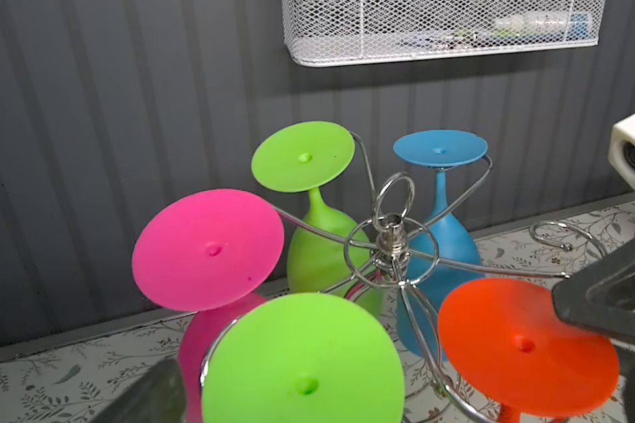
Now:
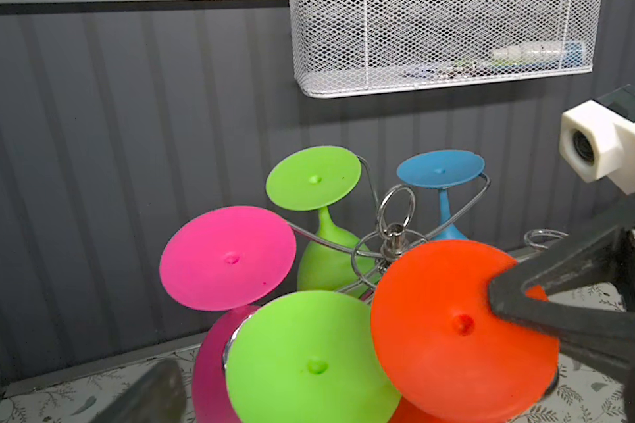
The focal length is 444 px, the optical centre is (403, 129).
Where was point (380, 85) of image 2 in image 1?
[375, 54]
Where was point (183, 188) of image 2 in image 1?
[167, 156]
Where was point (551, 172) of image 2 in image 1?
[547, 145]
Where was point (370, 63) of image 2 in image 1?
[365, 30]
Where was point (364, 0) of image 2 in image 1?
out of view
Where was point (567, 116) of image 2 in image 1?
moved
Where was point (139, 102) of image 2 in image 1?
[118, 65]
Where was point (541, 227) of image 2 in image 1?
[535, 201]
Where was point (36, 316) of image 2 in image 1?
[16, 284]
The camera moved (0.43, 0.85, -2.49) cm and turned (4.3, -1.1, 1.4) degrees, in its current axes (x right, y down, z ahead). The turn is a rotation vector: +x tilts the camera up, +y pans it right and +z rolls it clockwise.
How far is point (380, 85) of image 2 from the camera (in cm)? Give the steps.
In image 1: (375, 54)
Lens distortion: small
Corrected for the turn = (375, 54) rotated by (-4.3, 1.1, -1.4) degrees = (382, 89)
Disparity in y = 89 - 85 = 4 px, too small to triangulate
Estimated depth ≈ 49.8 cm
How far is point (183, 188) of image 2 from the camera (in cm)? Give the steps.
In image 1: (167, 156)
Lens distortion: small
Corrected for the turn = (167, 156) rotated by (-4.3, 1.1, -1.4) degrees = (177, 195)
Disparity in y = 195 - 188 = 7 px, too small to triangulate
Estimated depth ≈ 59.1 cm
